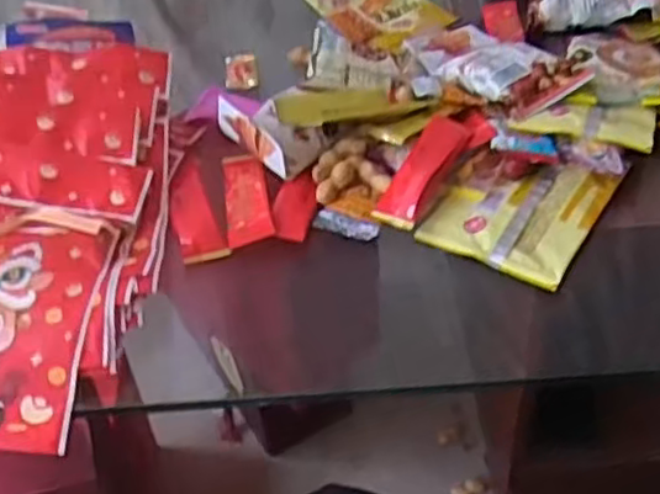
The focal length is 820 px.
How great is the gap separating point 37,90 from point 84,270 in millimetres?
165

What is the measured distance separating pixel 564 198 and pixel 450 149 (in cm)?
8.6

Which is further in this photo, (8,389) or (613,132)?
(613,132)

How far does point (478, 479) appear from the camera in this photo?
90.0cm

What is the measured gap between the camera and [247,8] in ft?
3.445

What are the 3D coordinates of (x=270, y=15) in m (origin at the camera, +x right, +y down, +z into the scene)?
(-0.076, -0.297, 1.050)

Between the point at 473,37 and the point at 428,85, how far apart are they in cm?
9.0

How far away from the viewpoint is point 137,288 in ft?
1.688

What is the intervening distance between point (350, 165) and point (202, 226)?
0.115m

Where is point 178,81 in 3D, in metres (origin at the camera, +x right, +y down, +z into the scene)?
(-0.198, -0.215, 1.070)

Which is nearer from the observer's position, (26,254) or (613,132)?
(26,254)

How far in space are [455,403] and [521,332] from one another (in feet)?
0.392

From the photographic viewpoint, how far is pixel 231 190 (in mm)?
603

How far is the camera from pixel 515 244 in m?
0.543

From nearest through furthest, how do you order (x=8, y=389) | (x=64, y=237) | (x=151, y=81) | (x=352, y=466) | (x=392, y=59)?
(x=8, y=389)
(x=64, y=237)
(x=151, y=81)
(x=392, y=59)
(x=352, y=466)

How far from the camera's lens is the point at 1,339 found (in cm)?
50.0

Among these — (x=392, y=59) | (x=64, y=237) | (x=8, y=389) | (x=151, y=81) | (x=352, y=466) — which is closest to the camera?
(x=8, y=389)

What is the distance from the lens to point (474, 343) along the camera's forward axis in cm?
100.1

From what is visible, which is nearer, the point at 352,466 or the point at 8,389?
the point at 8,389

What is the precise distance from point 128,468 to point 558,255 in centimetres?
61.6

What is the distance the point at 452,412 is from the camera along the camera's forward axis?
942 millimetres

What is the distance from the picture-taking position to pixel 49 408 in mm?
481

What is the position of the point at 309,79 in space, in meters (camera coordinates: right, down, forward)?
(-0.017, -0.135, 0.662)
